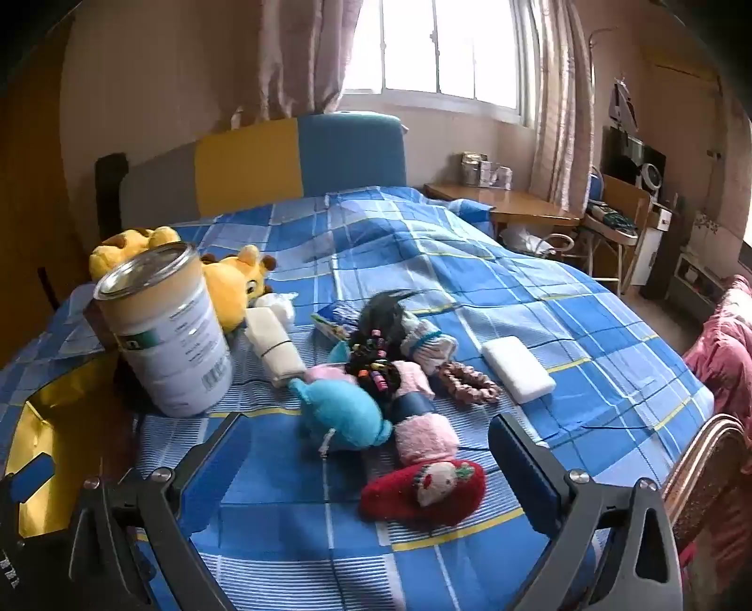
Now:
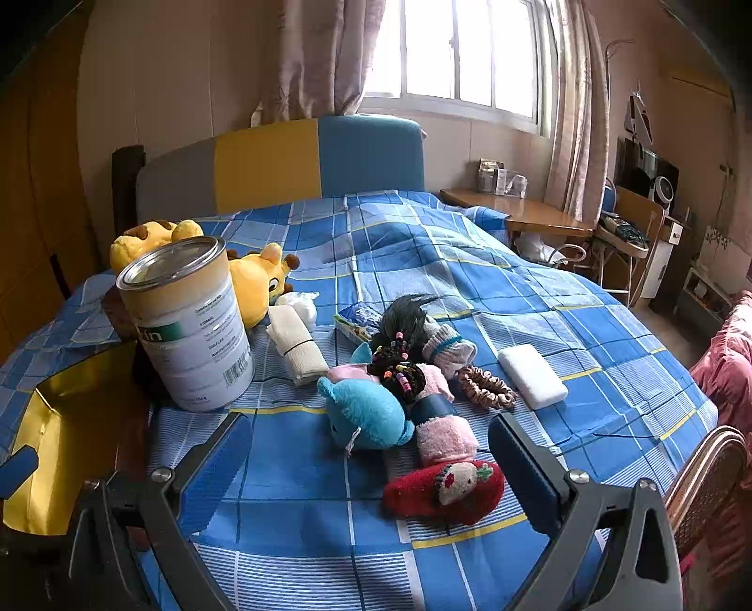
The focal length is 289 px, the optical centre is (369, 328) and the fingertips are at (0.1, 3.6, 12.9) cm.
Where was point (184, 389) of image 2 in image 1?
[165, 396]
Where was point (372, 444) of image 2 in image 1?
[348, 446]
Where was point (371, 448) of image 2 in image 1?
[347, 449]
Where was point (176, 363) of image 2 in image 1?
[154, 369]
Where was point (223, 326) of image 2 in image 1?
[199, 331]
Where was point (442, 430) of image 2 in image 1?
[420, 429]
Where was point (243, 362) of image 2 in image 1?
[221, 366]
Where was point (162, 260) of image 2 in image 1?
[138, 268]
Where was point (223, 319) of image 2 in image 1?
[198, 324]
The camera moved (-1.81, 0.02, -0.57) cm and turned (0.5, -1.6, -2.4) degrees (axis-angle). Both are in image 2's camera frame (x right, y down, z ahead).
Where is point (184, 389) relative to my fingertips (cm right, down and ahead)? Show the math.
Same point in image 1: (165, 396)
Lens distortion: too large to triangulate
Depth by eye ≈ 26.0 cm
Right of the camera ≈ -19.9 cm
Down from the camera ≈ 6.6 cm
Offset = (right, down, depth) - fingertips = (-19.9, 6.6, 26.0) - (0.1, 3.6, 12.9) = (-20.0, 3.0, 13.1) cm
Between the fingers? no
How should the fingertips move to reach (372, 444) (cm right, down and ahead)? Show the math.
Same point in image 1: (348, 446)
Lens distortion: too large to triangulate
Depth by eye ≈ 22.2 cm
Right of the camera ≈ 0.2 cm
Down from the camera ≈ 9.5 cm
Offset = (right, down, depth) - fingertips = (0.2, 9.5, 22.2) - (0.1, 3.6, 12.9) = (0.1, 5.9, 9.3) cm
Between the fingers? no
